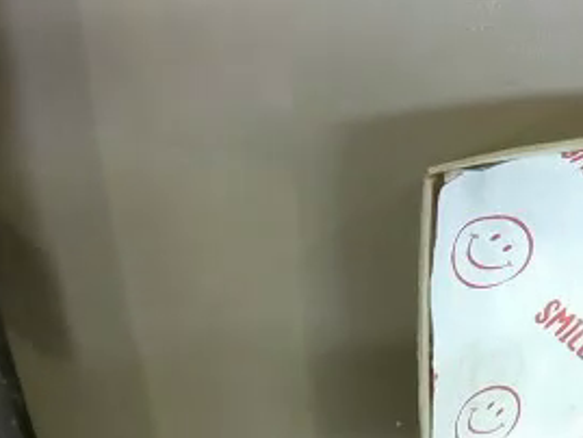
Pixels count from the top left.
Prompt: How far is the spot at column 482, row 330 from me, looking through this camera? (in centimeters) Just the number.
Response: 17.1

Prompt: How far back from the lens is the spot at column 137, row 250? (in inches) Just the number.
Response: 6.8

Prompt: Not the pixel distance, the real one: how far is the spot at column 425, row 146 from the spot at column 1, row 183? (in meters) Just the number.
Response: 0.093

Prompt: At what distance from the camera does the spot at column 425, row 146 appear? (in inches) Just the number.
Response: 6.5

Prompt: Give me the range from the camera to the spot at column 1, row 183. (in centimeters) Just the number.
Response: 16.6

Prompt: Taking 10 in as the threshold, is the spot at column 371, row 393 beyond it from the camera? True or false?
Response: false

